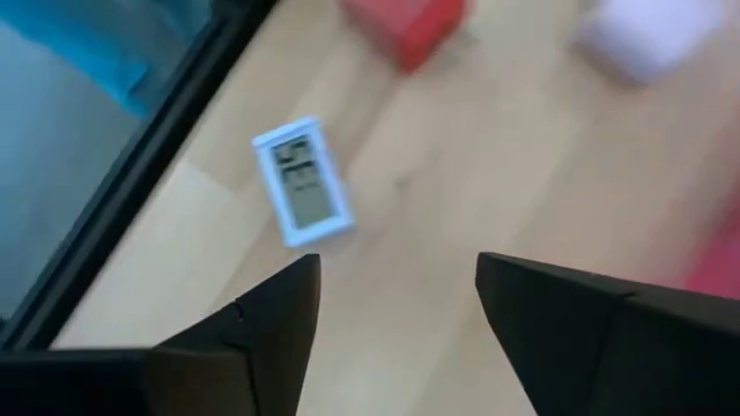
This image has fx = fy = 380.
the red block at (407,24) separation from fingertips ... 0.135 metres
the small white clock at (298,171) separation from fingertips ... 0.107 metres
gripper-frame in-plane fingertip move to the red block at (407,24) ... right by 0.009 metres and up by 0.075 metres
